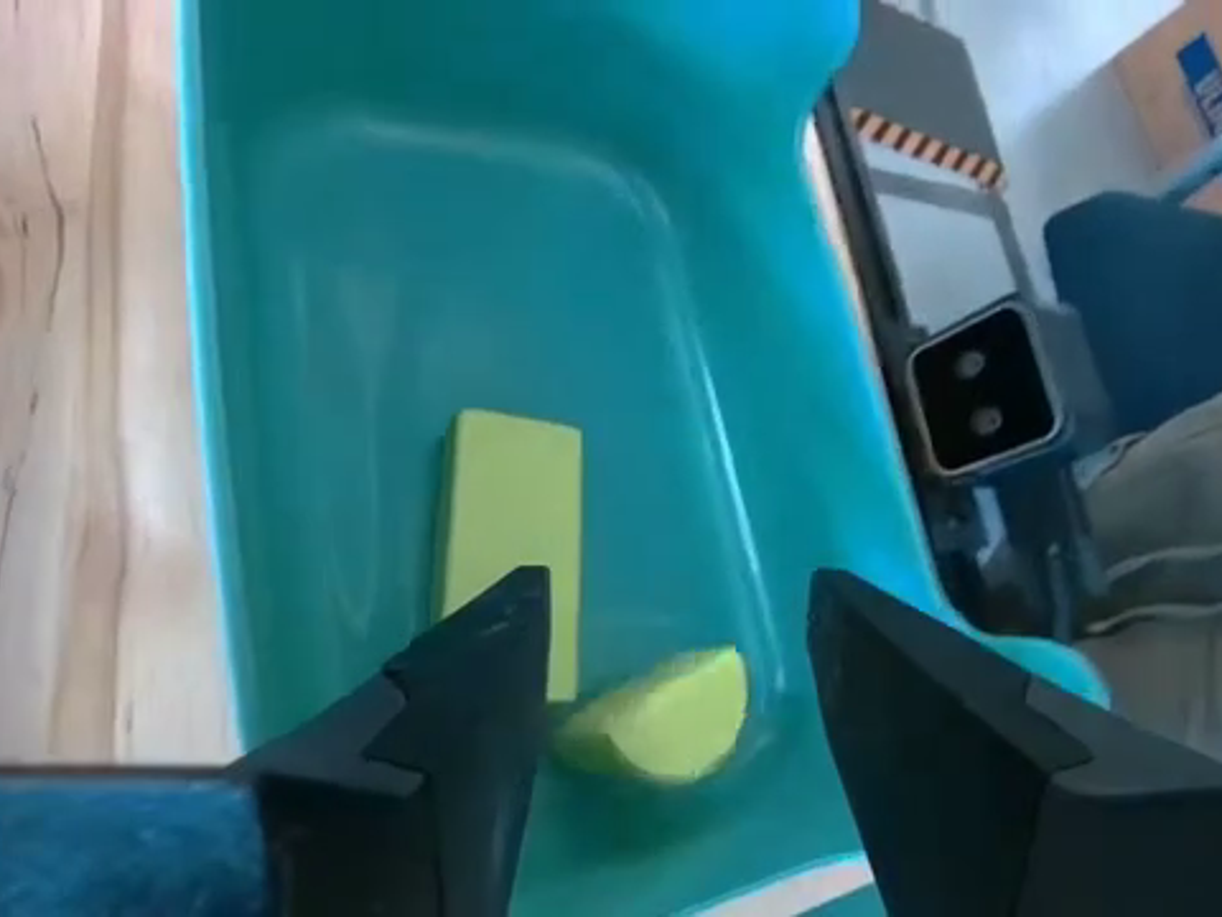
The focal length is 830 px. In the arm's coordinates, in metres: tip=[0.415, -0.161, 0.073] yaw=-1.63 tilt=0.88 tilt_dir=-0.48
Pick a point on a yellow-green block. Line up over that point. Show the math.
Yellow-green block: pixel (515, 480)
Spot straight below the gripper: (496, 701)
Offset right in the picture ≈ -0.005 m (measured in the arm's xy plane; from this camera angle, the point appears right of the landing spot)
Offset up in the picture ≈ 0.044 m
Picture right, in the arm's axes = (cos(yaw), sin(yaw)) = (cos(-1.63), sin(-1.63)) = (-0.059, -0.998)
Picture up, in the arm's axes = (-sin(yaw), cos(yaw)) = (0.998, -0.059)
Move = offset right * picture right + offset up * picture up = -0.005 * (-0.059, -0.998) + 0.044 * (0.998, -0.059) = (0.044, 0.002) m
Goal = tip + move = (0.415, -0.161) + (0.044, 0.002) = (0.459, -0.159) m
Distance to move = sqrt(0.044^2 + 0.002^2) = 0.044 m
Lined up before the move (within 0.02 m)? 0.044 >= 0.02, so no
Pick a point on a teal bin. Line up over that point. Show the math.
Teal bin: pixel (507, 233)
Spot straight below the gripper: (496, 701)
Offset right in the picture ≈ -0.006 m
Offset up in the picture ≈ 0.121 m
Picture right, in the arm's axes = (cos(yaw), sin(yaw)) = (cos(-1.63), sin(-1.63)) = (-0.059, -0.998)
Picture up, in the arm's axes = (-sin(yaw), cos(yaw)) = (0.998, -0.059)
Move = offset right * picture right + offset up * picture up = -0.006 * (-0.059, -0.998) + 0.121 * (0.998, -0.059) = (0.121, -0.001) m
Goal = tip + move = (0.415, -0.161) + (0.121, -0.001) = (0.536, -0.162) m
Distance to move = sqrt(0.121^2 + (-0.001)^2) = 0.121 m
Lined up before the move (within 0.02 m)? 0.121 >= 0.02, so no
